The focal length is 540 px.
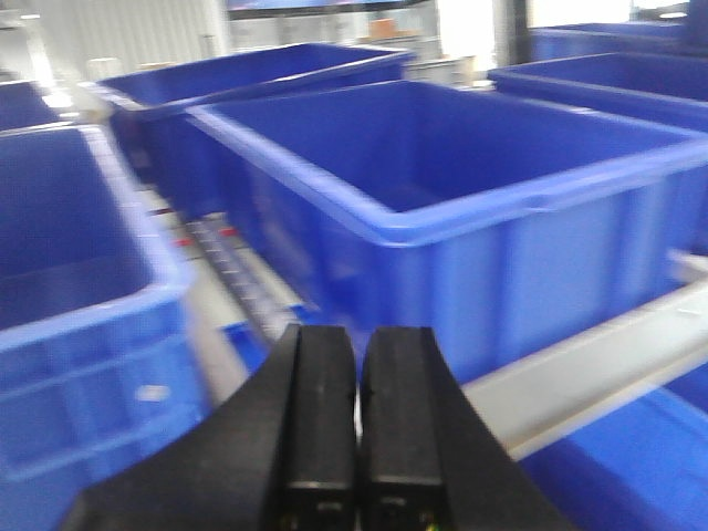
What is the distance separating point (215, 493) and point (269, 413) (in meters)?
0.021

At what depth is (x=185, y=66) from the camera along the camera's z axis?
46.59 inches

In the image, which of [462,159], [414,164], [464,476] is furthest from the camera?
[414,164]

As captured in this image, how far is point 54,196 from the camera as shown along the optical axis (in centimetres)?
60.9

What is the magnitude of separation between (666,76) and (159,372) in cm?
96.8

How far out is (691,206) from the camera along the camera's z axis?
1.664 feet

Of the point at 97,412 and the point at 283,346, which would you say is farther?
the point at 97,412

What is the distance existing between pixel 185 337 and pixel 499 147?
505 millimetres

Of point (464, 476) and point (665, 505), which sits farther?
point (665, 505)

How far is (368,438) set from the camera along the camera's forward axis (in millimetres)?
83

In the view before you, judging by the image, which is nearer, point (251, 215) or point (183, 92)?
point (251, 215)

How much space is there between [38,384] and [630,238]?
0.448 meters

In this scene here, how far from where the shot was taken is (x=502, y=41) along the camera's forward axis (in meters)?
1.165

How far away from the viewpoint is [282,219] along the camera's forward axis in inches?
22.01

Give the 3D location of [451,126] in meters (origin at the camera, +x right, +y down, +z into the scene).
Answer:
(0.154, -0.163, 0.781)

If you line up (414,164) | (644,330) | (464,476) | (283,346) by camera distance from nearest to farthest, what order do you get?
(464,476), (283,346), (644,330), (414,164)

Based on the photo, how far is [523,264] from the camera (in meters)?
0.412

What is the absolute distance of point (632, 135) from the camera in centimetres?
53.4

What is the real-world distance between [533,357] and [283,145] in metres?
0.463

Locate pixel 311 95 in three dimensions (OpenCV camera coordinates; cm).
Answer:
(-4.6, -20.5, 77.3)

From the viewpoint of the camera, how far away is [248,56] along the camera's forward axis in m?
1.242

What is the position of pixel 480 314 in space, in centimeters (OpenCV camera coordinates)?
(10.2, 5.5, 40.8)

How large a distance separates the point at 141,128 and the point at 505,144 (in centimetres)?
51.2
